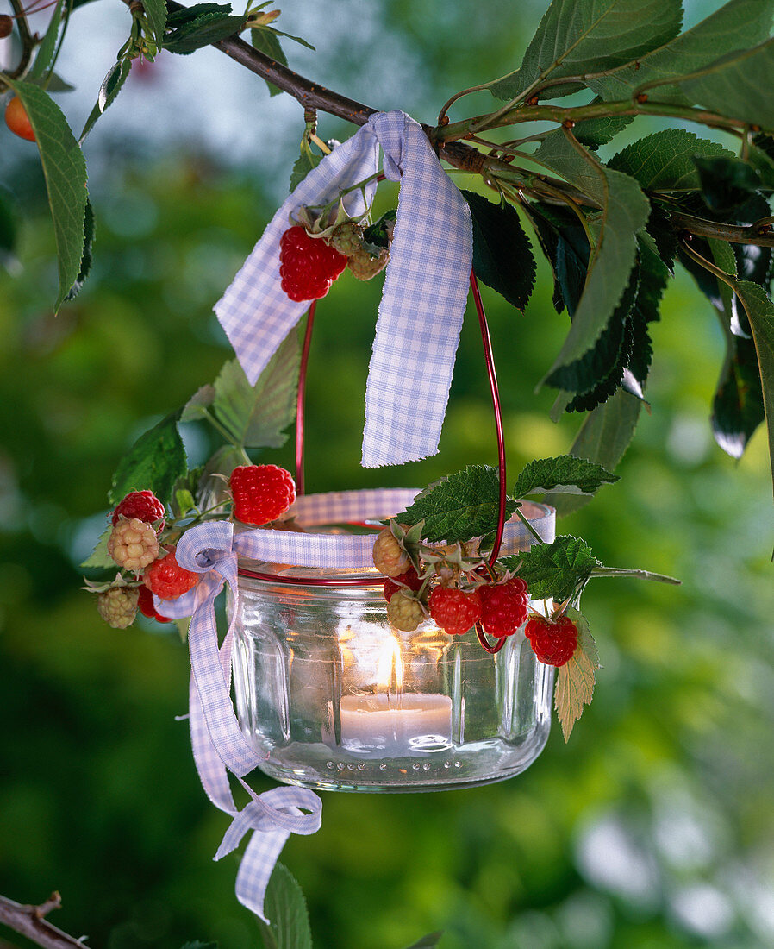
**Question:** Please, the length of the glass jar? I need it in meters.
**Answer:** Taking its longest dimension, the glass jar measures about 0.114 meters.

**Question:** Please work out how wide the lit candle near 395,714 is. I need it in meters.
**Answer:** A grasp on the lit candle near 395,714 requires a jaw opening of about 0.039 meters.

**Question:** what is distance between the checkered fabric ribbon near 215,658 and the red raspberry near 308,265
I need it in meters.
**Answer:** The red raspberry near 308,265 lies at a distance from the checkered fabric ribbon near 215,658 of about 0.144 meters.

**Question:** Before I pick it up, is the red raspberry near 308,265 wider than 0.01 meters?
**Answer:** Yes.

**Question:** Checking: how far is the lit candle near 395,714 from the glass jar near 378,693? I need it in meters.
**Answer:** The glass jar near 378,693 lies at a distance from the lit candle near 395,714 of about 0.009 meters.

